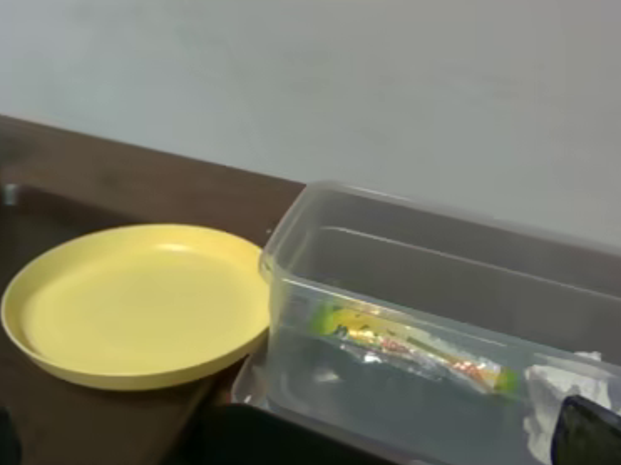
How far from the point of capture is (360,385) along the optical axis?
0.341m

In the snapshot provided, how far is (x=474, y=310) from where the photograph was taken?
1.274ft

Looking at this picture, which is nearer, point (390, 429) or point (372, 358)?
point (390, 429)

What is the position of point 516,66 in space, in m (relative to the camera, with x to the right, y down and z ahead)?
(0.197, -0.160, 0.539)

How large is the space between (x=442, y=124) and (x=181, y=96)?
29.4cm

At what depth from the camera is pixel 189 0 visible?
57.8 centimetres

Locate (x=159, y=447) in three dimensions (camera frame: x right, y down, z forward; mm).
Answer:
(-81, 115, 282)

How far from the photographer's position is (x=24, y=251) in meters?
0.422

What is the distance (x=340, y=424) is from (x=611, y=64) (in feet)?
1.397

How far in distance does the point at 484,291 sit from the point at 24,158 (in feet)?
1.626

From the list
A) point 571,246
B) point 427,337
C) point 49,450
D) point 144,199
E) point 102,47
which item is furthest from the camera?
point 102,47

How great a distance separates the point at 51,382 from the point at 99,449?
0.195 ft

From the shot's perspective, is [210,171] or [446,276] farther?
[210,171]

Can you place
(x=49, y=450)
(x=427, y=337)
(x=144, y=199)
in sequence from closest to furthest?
(x=49, y=450) < (x=427, y=337) < (x=144, y=199)

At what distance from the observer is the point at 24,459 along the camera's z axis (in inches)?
10.27

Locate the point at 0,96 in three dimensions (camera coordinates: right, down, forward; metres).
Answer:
(-0.401, -0.176, 0.680)

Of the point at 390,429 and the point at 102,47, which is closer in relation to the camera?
the point at 390,429

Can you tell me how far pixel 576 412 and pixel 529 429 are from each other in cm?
25.9

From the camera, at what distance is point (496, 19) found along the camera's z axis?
52.6 centimetres

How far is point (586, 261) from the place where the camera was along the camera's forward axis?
0.384 m

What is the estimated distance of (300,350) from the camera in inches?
13.32

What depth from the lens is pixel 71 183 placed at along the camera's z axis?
547mm

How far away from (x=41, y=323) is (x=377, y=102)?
39.6 cm
